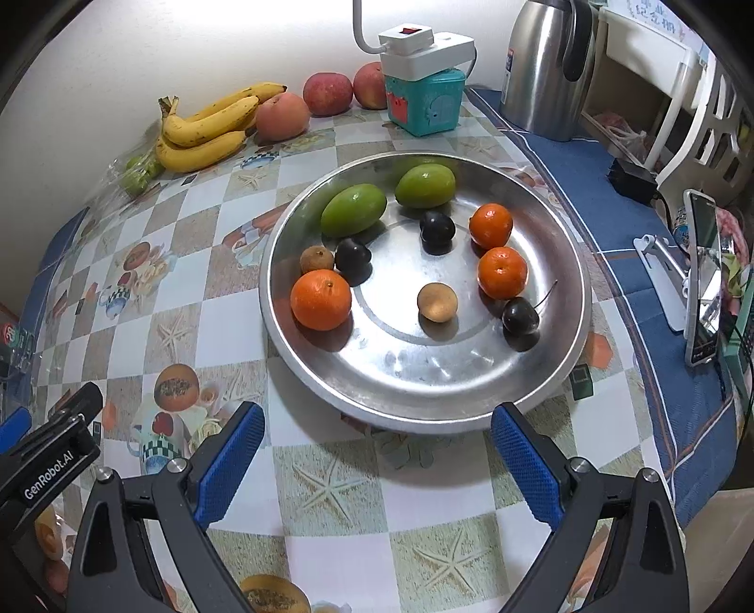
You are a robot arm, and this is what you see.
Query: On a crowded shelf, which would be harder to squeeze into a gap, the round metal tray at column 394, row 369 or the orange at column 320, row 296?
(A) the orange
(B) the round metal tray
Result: (B)
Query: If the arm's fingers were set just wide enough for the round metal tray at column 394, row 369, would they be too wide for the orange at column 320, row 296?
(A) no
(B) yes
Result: (B)
